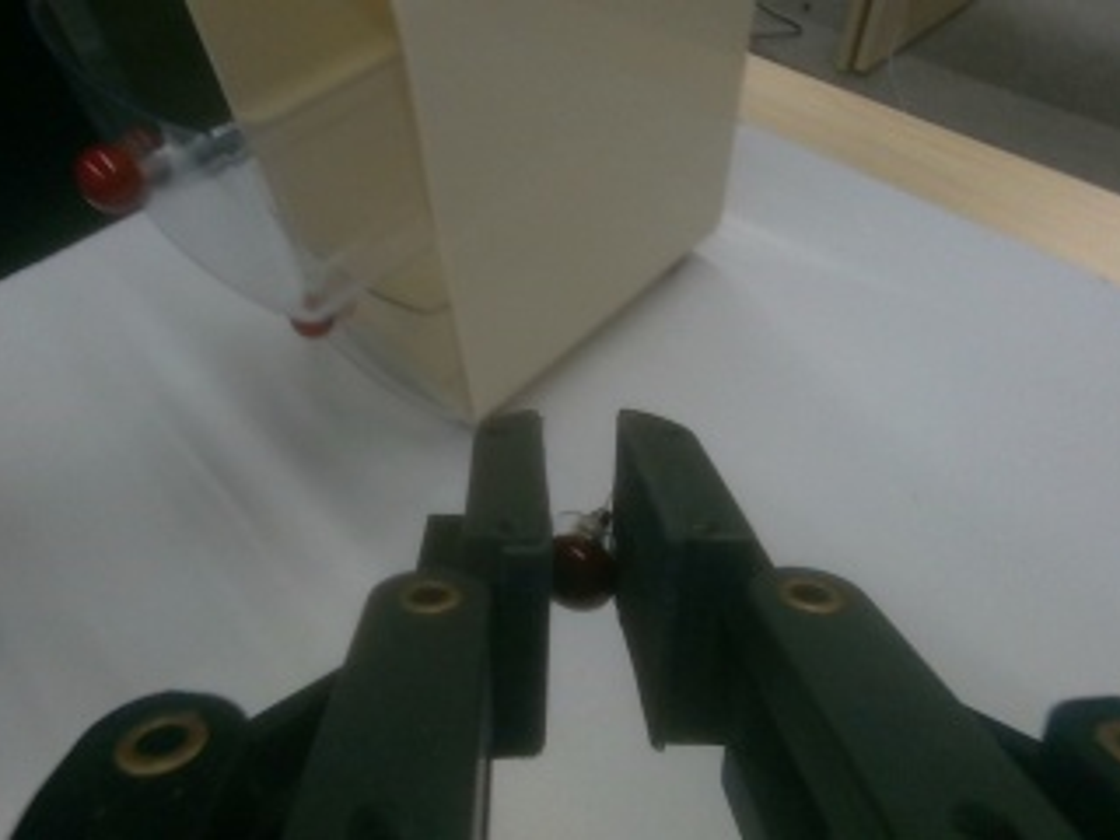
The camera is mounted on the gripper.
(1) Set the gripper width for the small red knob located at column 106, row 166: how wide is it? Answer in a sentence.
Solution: It measures about 1.7 centimeters.
